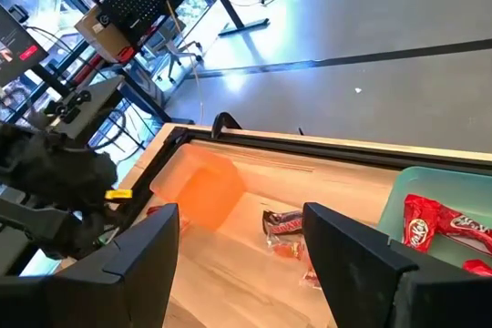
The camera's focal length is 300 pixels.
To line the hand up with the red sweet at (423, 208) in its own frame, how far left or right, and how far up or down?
8.4 in right, 4.0 in down

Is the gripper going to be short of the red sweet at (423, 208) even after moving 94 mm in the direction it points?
Yep

